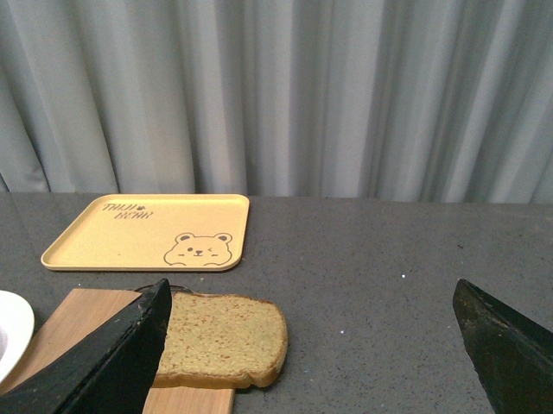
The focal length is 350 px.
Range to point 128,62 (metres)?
0.578

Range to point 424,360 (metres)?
0.382

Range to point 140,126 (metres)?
0.639

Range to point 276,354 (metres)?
0.354

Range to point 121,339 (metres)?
0.073

